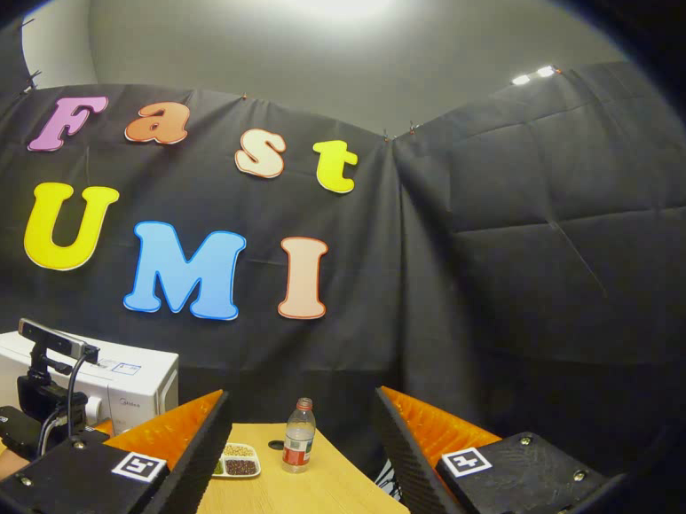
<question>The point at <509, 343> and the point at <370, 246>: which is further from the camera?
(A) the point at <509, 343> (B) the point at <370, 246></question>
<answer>(B) the point at <370, 246></answer>
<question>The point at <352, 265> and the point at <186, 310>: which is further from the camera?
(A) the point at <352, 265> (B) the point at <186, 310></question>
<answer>(A) the point at <352, 265></answer>
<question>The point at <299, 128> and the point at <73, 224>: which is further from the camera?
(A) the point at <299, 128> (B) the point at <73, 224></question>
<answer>(A) the point at <299, 128></answer>
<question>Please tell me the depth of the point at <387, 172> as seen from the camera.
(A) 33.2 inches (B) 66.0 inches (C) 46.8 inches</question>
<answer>(C) 46.8 inches</answer>
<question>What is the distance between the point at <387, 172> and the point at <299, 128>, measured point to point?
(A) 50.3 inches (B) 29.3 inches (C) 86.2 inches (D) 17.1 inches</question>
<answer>(D) 17.1 inches</answer>
